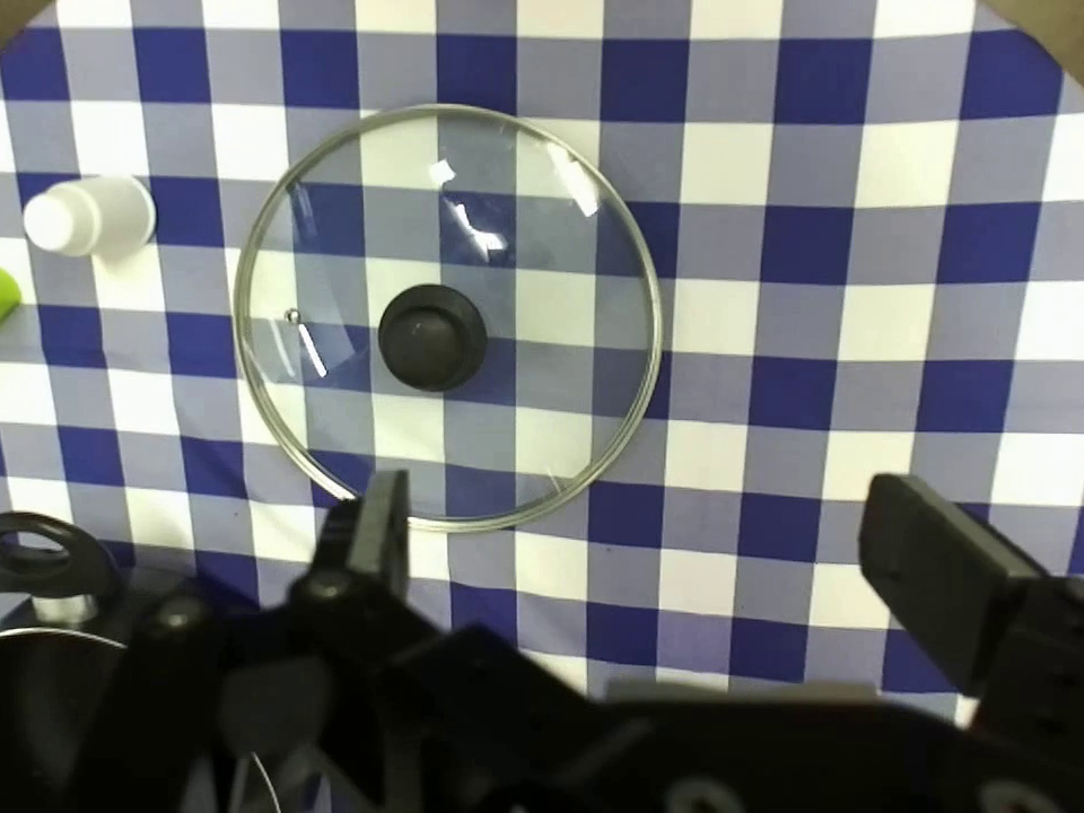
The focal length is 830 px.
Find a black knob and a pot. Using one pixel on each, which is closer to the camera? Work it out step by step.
Black knob: at (433, 325), depth: about 41.9 cm
Pot: at (1, 715), depth: about 56.0 cm
Comparison: 41.9 < 56.0
Answer: black knob
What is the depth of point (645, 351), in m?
0.460
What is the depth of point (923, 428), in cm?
45.0
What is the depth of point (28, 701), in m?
0.575
